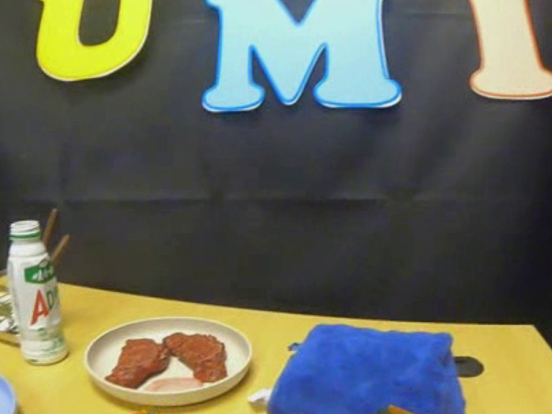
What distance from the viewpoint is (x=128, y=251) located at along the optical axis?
0.731 m

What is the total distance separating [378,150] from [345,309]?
283mm

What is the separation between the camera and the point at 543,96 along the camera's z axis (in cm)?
57.1

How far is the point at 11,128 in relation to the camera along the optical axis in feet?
2.507

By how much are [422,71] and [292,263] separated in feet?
1.280

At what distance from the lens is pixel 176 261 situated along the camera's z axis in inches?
28.11

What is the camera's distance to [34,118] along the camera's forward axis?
0.750 meters

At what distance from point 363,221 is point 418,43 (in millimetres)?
325

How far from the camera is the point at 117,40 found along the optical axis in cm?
70.4

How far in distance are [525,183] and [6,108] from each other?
965 mm

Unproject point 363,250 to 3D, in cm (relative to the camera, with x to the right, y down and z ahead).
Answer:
(13.2, 7.4, 65.3)

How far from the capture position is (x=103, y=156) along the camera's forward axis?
28.56 inches

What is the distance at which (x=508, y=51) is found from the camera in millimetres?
574

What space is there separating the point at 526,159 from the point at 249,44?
1.558ft

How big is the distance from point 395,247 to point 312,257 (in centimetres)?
12.6

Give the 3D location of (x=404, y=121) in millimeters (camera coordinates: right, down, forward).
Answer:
(189, -146, 619)

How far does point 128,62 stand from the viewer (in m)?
0.702

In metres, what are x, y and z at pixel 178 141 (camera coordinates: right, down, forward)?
(-0.156, -0.122, 0.695)
